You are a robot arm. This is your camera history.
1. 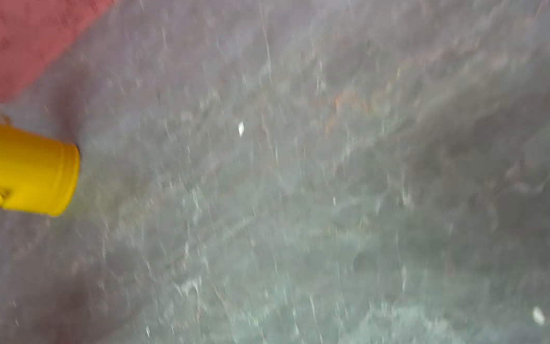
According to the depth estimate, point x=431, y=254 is 18.3 cm from the camera.
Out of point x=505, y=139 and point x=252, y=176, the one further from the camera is point x=252, y=176.
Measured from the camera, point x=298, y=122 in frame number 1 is 27.0 cm away.
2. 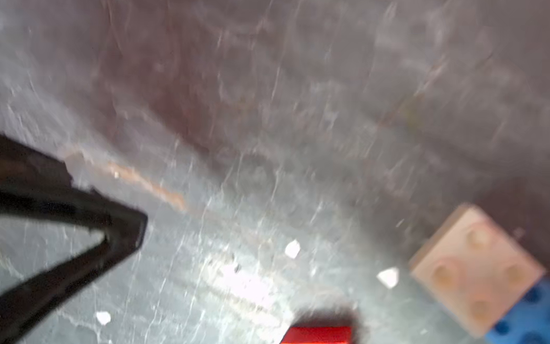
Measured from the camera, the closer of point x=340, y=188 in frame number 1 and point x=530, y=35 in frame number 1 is point x=530, y=35 in frame number 1.
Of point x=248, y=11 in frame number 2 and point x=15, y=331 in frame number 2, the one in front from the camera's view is point x=15, y=331 in frame number 2.
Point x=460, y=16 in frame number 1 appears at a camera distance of 20.4 cm.
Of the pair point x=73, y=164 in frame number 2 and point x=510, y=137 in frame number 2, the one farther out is point x=73, y=164 in frame number 2.
